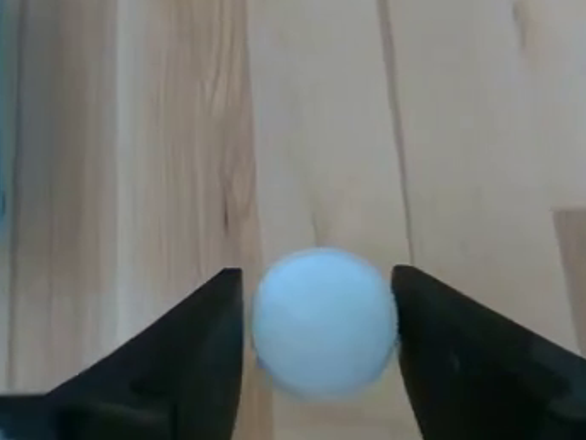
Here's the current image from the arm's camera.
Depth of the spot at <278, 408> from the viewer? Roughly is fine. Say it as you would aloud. Sixteen centimetres
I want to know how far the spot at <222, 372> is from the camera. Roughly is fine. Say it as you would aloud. Eight centimetres
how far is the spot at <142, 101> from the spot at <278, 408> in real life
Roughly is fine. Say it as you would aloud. Eleven centimetres
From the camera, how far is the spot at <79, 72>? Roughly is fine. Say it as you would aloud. Nineteen centimetres
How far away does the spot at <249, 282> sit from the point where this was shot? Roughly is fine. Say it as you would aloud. Seventeen centimetres
